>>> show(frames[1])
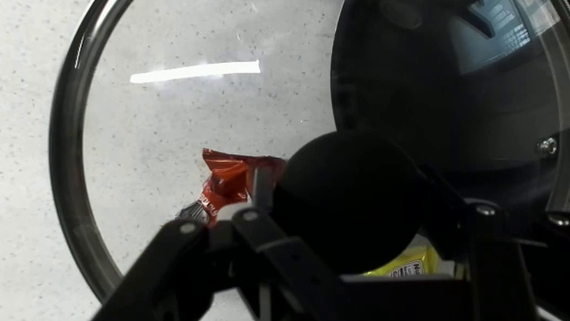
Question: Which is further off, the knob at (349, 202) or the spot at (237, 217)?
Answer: the knob at (349, 202)

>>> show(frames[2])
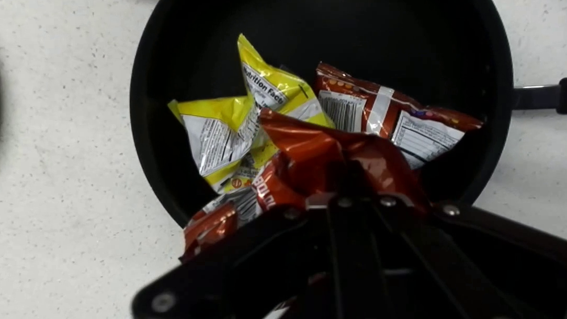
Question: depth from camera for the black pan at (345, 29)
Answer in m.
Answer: 0.308 meters

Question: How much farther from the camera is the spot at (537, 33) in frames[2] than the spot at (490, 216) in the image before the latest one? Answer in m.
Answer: 0.200 meters

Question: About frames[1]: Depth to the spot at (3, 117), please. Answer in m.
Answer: 0.326 meters

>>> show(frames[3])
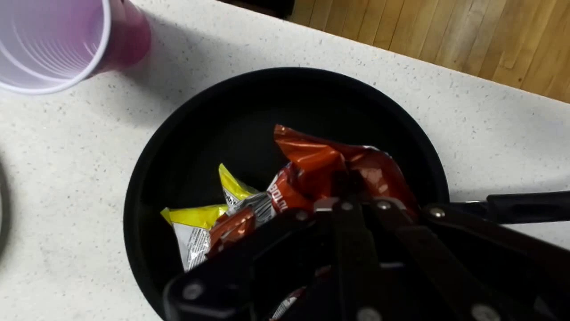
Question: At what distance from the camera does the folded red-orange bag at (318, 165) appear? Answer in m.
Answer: 0.161 meters

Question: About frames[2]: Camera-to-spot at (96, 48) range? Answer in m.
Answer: 0.314 meters

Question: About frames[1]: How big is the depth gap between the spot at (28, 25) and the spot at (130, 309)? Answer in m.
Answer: 0.219 meters

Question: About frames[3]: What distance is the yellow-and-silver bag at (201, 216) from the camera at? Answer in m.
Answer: 0.303 meters

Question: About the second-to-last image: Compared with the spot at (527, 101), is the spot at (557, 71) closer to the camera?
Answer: nope

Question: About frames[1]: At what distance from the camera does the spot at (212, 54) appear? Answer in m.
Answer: 0.318 meters

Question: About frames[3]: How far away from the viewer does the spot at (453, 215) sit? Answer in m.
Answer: 0.118 meters

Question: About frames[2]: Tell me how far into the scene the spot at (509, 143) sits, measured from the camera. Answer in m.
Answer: 0.357 meters

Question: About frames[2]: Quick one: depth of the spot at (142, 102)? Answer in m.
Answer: 0.275 meters

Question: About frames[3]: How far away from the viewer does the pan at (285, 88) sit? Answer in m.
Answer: 0.284 meters

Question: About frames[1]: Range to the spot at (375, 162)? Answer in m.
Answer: 0.154 meters

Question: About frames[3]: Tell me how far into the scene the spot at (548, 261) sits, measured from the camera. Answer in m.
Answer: 0.094 meters

